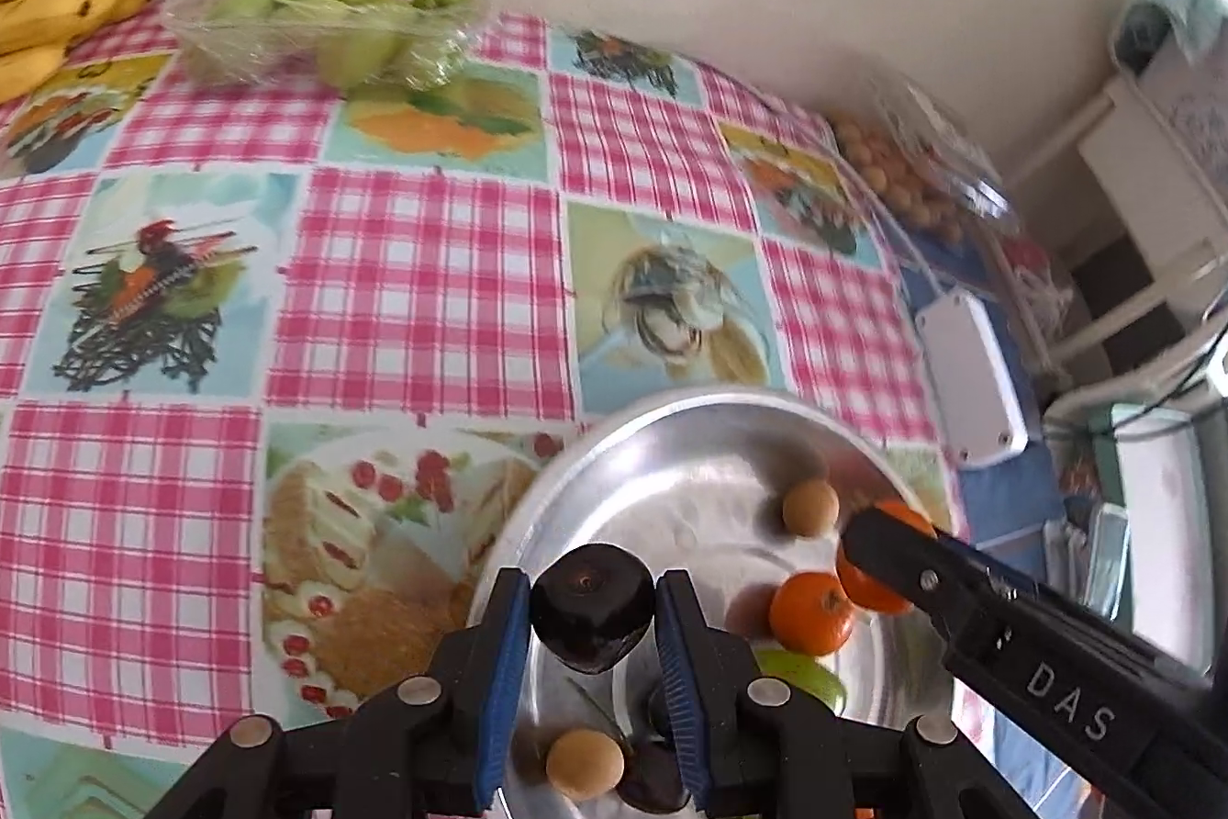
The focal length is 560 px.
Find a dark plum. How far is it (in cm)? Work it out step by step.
Position in the image: (594, 607)
Opposite edges: (548, 647), (640, 560)
Size in the image = √((640 − 548)² + (647 − 560)²) = 127 px
Real size ≈ 2.8 cm
Depth = focal length × real size ÷ size in the image = 560 × 2.8 ÷ 127 = 12.3 cm
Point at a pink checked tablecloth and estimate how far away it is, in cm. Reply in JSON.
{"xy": [411, 277], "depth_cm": 22.3}
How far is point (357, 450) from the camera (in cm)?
19.1
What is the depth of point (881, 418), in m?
0.296
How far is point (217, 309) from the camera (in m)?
0.188
